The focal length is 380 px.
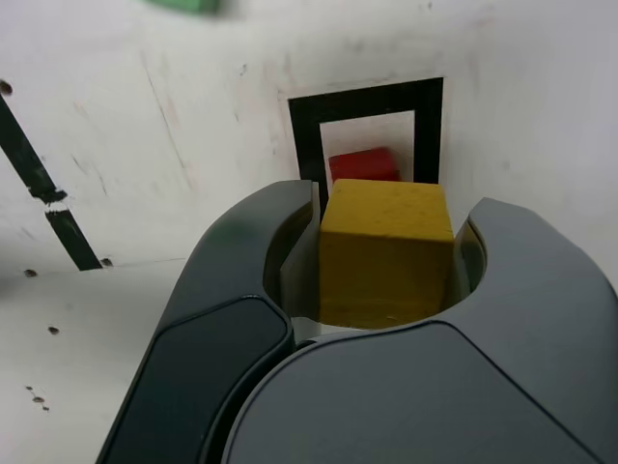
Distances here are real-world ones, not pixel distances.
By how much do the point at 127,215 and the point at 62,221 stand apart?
50 millimetres

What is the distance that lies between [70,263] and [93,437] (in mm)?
260

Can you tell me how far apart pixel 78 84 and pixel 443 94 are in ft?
0.72

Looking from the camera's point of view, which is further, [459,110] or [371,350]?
[459,110]

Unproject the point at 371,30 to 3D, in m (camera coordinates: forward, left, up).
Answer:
(0.211, -0.037, 0.114)

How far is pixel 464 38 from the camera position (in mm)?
213

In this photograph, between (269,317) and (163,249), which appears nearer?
(269,317)

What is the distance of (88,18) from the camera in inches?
8.08

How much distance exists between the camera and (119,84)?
224 mm

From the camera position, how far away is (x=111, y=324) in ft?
1.09

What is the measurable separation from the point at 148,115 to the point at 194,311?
199 mm

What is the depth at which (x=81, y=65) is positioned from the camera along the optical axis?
0.22 metres

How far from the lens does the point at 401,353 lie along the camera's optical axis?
0.197 ft

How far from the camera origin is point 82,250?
0.29 m

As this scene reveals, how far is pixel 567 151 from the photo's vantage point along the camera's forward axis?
25.1cm

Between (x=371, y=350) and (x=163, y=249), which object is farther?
(x=163, y=249)

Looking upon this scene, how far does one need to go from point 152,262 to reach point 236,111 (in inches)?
5.53

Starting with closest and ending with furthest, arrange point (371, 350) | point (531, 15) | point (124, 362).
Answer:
1. point (371, 350)
2. point (531, 15)
3. point (124, 362)

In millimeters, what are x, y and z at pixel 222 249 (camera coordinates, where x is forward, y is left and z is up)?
(88, 19, -4)

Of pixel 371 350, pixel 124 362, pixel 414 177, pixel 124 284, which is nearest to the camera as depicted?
pixel 371 350

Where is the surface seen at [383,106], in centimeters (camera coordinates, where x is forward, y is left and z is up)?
(23.4, -4.8, 7.8)

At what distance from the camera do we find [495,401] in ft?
0.17

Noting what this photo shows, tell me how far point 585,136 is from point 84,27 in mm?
314
